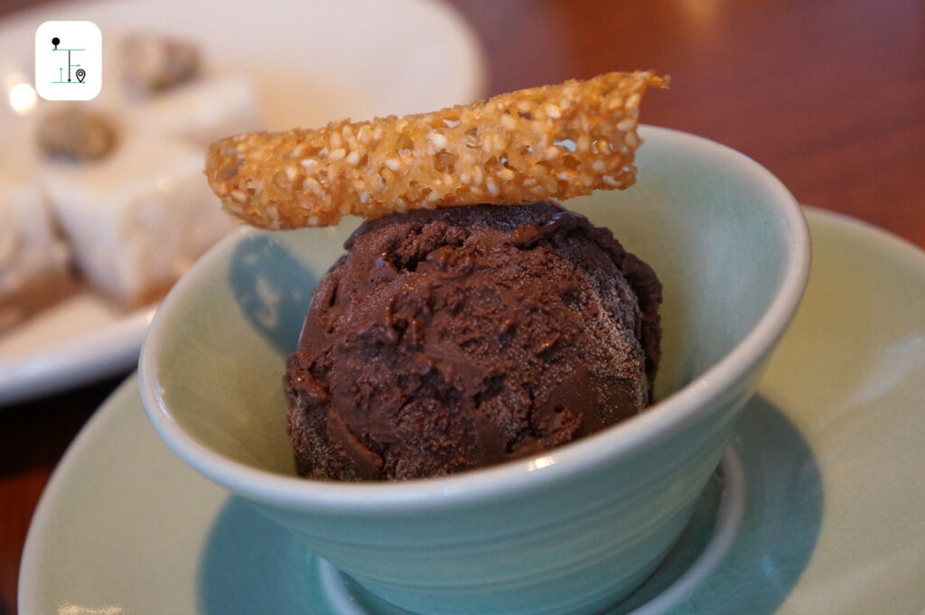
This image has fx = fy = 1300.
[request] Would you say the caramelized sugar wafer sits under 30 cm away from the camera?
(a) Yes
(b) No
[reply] a
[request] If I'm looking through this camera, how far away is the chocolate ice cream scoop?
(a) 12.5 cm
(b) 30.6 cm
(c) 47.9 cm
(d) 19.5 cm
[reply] d
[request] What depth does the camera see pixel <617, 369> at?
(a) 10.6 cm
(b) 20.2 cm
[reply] b
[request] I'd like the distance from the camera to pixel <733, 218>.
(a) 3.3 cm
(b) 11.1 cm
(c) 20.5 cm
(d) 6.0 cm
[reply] c
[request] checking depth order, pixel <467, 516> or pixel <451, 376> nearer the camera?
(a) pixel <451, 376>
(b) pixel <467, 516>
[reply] b
